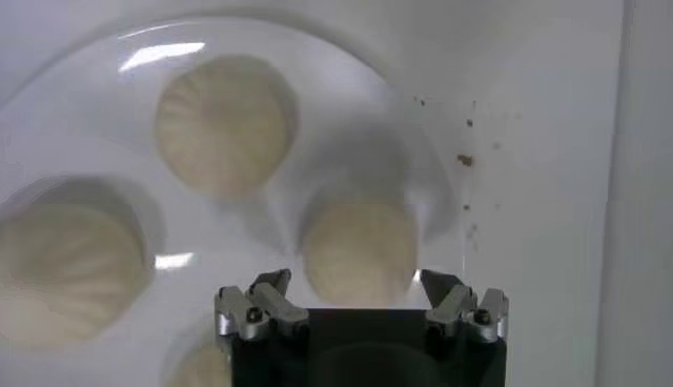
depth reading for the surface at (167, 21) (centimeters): 22.0
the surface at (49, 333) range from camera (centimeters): 21.0
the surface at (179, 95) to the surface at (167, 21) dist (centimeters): 4.9
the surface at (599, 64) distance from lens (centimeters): 30.2
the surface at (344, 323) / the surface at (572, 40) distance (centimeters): 30.9
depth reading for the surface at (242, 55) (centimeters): 22.3
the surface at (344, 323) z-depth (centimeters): 15.5
